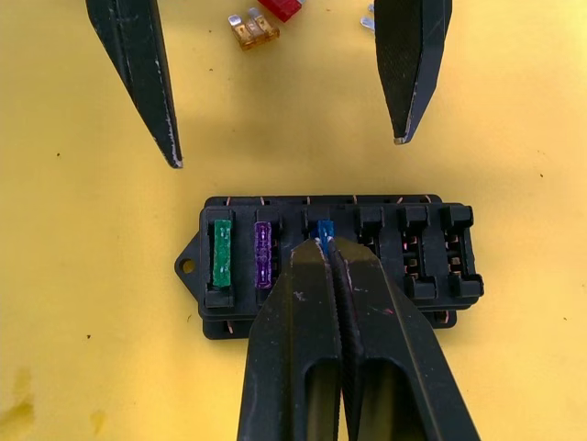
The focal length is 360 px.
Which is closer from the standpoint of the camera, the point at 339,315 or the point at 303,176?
the point at 339,315

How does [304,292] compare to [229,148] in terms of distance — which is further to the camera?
[229,148]

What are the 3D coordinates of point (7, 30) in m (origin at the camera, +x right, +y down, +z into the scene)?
(-0.122, -0.080, 0.147)

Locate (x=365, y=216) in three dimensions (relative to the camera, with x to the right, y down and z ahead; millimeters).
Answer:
(25, -1, 125)

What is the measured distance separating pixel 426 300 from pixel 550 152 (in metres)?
0.107

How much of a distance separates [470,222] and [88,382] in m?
0.148

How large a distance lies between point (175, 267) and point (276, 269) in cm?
3.6

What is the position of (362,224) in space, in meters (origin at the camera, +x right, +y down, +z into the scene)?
(0.024, 0.002, 0.124)

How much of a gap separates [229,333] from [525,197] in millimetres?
141

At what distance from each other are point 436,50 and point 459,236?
65 mm

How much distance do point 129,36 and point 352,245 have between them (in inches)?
3.01

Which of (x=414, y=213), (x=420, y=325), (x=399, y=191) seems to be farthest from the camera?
(x=399, y=191)

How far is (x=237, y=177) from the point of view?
14.7 centimetres

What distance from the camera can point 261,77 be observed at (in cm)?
15.8

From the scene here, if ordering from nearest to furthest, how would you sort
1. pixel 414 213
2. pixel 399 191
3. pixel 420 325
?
pixel 420 325
pixel 414 213
pixel 399 191

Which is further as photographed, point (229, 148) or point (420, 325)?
point (229, 148)

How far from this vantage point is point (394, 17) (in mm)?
105

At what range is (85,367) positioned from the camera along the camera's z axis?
0.126m

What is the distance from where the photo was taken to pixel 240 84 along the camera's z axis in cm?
15.6

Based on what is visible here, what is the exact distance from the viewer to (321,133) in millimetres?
155

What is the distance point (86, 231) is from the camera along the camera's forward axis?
0.135 metres

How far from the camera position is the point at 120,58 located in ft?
0.283

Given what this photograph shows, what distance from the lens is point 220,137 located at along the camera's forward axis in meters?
0.150
